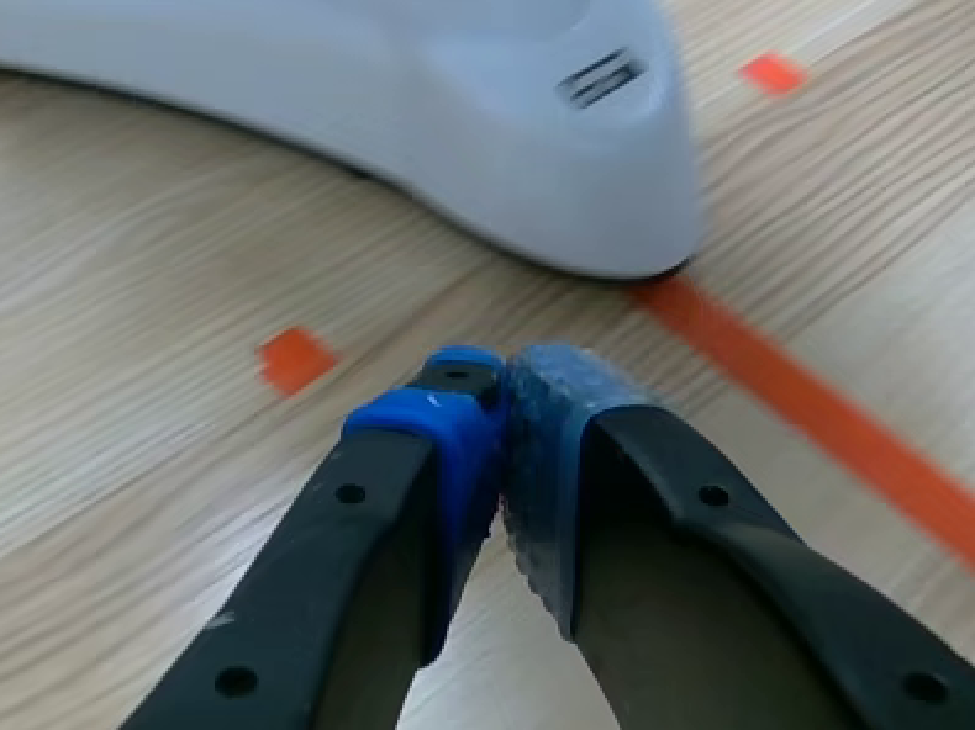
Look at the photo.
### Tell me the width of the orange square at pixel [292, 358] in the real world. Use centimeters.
~2.0 cm

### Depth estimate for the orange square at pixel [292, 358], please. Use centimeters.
~27.5 cm

